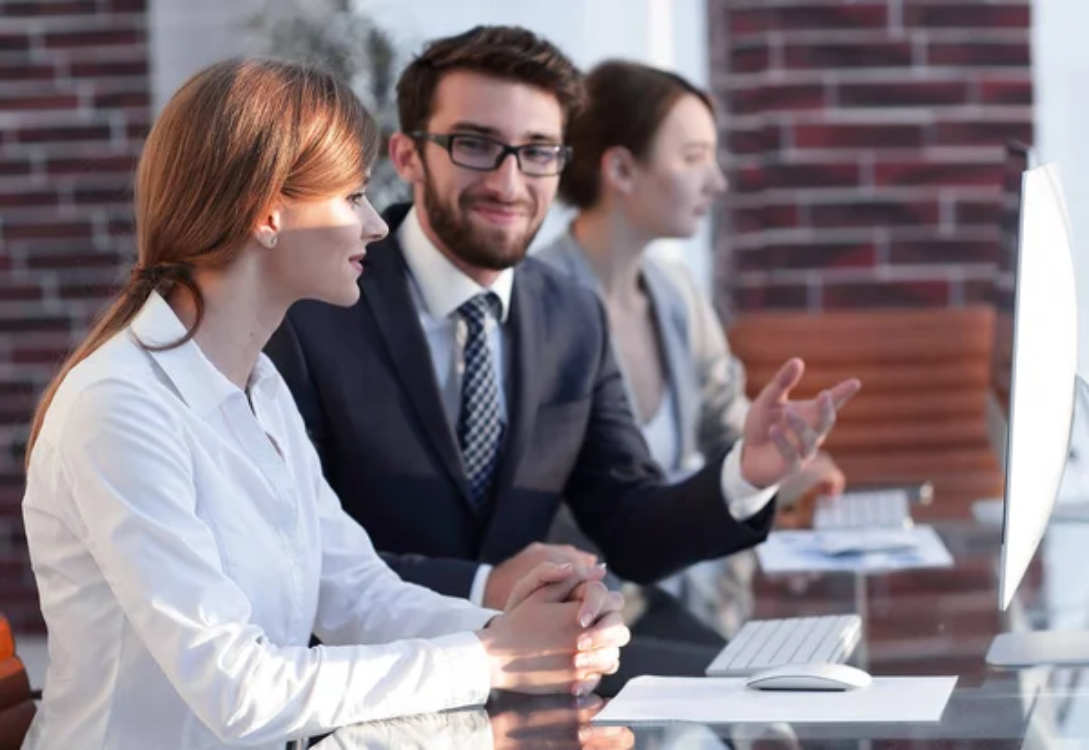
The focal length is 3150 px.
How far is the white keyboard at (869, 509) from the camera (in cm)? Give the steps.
Edge pixels: (814, 511), (909, 508)
Physical size ≈ 11.9 cm
Apparent size = √((909 - 814)² + (511 - 508)²) = 95 px
Depth = focal length × physical size / apparent size = 3150 × 11.9 / 95 = 394.6 cm
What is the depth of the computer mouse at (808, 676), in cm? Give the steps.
Edge pixels: (748, 677), (872, 677)
Physical size ≈ 11.3 cm
Apparent size = 872 - 748 = 124 px
Depth = focal length × physical size / apparent size = 3150 × 11.3 / 124 = 287.1 cm
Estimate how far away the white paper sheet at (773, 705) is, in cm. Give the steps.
Edge pixels: (608, 700), (949, 700)
Physical size ≈ 30.6 cm
Apparent size = 949 - 608 = 341 px
Depth = focal length × physical size / apparent size = 3150 × 30.6 / 341 = 282.7 cm
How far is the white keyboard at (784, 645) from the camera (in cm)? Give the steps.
Edge pixels: (714, 658), (861, 637)
Physical size ≈ 14.6 cm
Apparent size = √((861 - 714)² + (658 - 637)²) = 148 px
Depth = focal length × physical size / apparent size = 3150 × 14.6 / 148 = 310.7 cm
